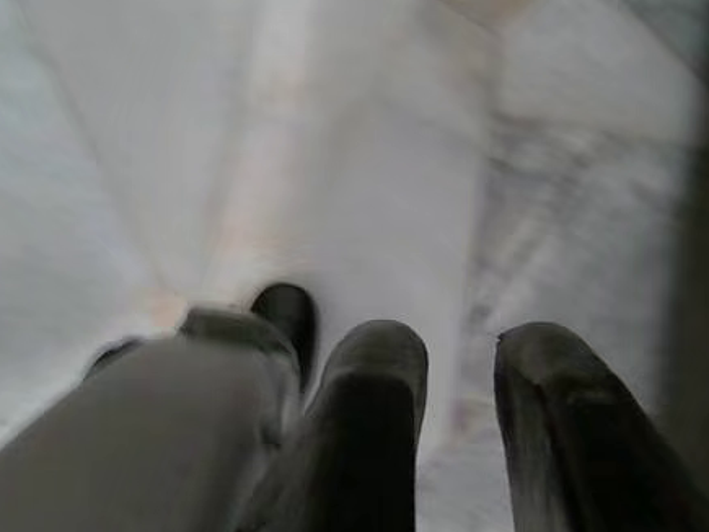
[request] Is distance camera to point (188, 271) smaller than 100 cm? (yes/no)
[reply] yes
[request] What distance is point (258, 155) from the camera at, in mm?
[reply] roughly 649 mm
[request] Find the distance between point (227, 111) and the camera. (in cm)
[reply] roughly 64.8 cm
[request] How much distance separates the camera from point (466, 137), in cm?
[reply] roughly 66.8 cm
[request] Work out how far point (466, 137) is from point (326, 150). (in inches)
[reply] roughly 5.6 in
